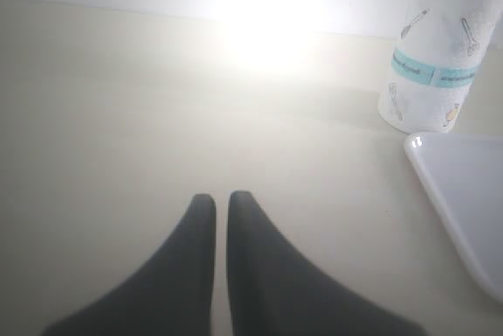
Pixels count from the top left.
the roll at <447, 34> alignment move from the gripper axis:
Right by 200 mm / up by 14 mm
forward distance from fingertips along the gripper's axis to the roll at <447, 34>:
292 mm
